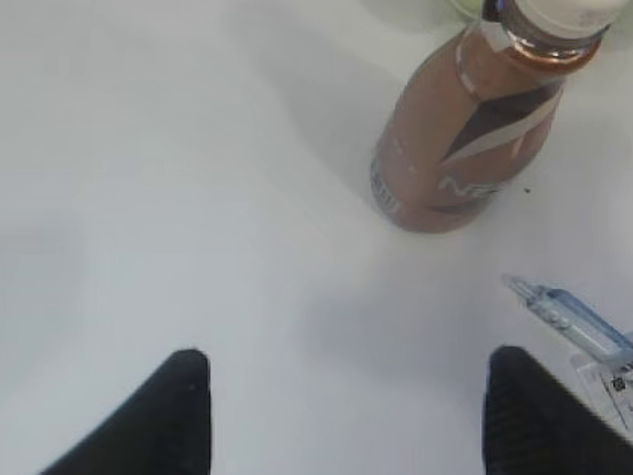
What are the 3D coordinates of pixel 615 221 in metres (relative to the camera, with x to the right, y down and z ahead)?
(0.146, -0.008, 0.362)

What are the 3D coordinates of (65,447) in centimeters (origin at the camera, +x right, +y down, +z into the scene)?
(-9.7, 8.1, 29.8)

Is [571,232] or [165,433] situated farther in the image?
[571,232]

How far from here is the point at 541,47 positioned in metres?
0.216

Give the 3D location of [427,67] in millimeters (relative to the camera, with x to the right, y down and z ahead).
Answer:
(41, -63, 272)

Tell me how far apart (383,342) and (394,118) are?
3.89 inches

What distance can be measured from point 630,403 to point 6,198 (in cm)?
28.4

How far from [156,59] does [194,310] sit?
12.4 centimetres

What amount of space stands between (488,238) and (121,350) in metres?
0.172

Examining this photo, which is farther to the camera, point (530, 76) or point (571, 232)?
point (571, 232)

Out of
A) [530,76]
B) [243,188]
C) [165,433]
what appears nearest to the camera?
[165,433]

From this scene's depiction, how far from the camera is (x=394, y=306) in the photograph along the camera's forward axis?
333 mm

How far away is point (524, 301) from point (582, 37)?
0.159 metres

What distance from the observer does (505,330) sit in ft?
1.103

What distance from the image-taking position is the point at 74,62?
350 mm

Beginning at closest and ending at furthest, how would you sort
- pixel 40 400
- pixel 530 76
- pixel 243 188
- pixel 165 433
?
pixel 165 433 < pixel 530 76 < pixel 40 400 < pixel 243 188

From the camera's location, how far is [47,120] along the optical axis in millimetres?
339

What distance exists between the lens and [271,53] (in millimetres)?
366

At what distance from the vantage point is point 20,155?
332mm

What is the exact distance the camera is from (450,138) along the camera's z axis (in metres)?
0.264

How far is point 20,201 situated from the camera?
326 millimetres

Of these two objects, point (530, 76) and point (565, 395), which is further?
point (530, 76)

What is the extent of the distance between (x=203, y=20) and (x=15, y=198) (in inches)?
4.87
